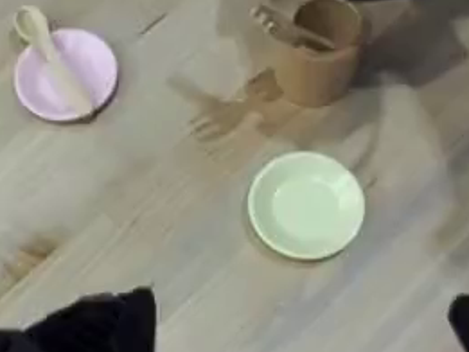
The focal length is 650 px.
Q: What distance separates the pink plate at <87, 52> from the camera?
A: 50.4 centimeters
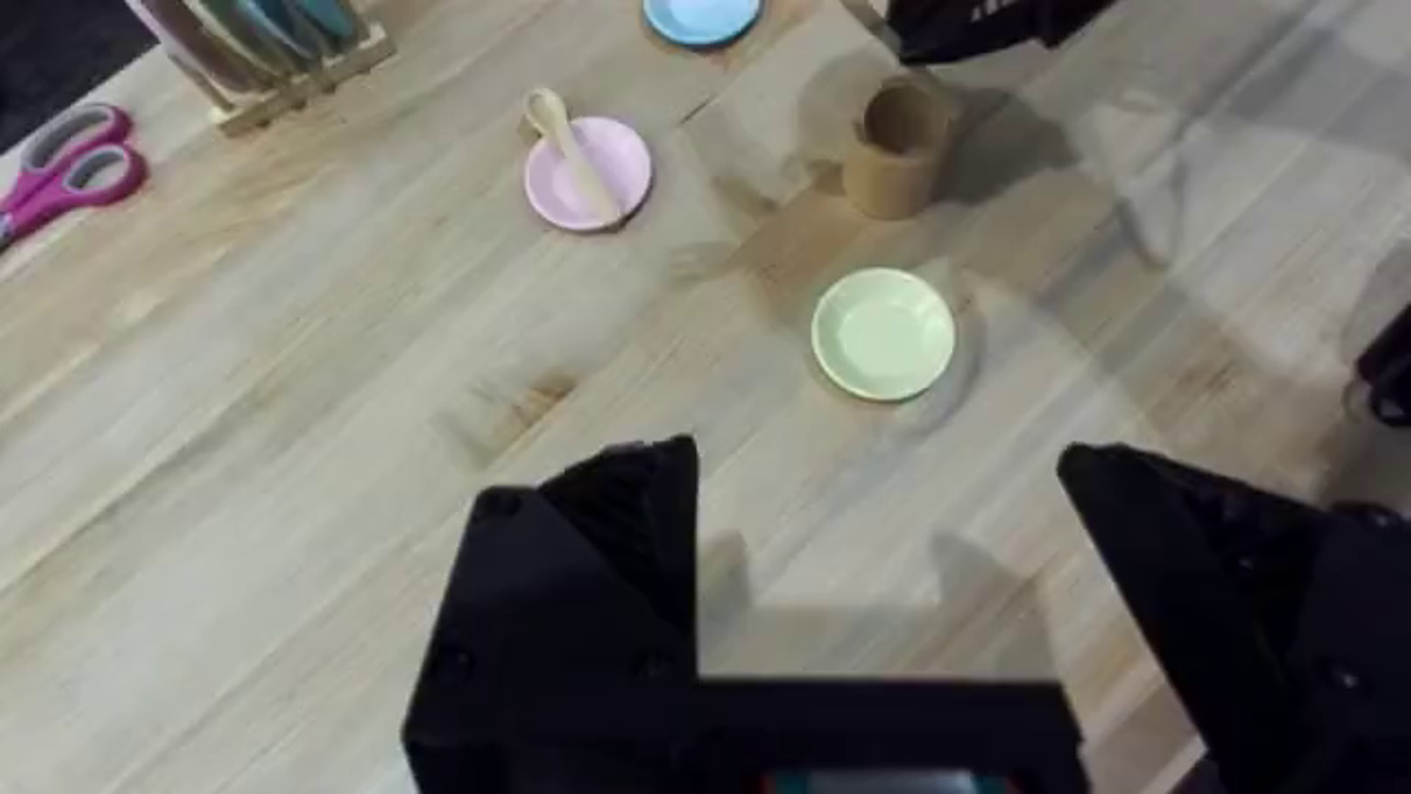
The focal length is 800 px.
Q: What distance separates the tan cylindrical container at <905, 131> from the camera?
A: 46.9 centimeters
